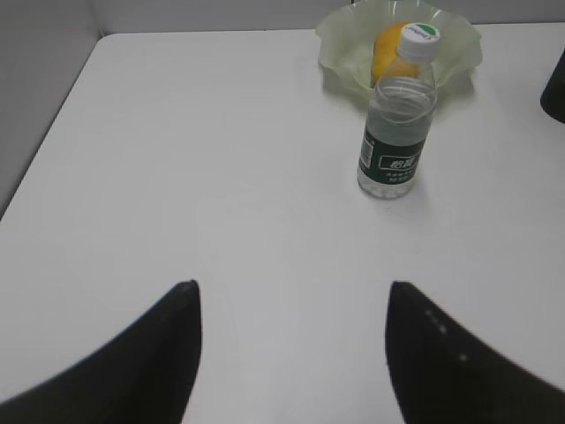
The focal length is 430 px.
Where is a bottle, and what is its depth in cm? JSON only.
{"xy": [404, 94], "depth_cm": 36.2}
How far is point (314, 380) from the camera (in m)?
0.330
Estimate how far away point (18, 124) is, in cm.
47.8
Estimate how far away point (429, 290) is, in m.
0.378
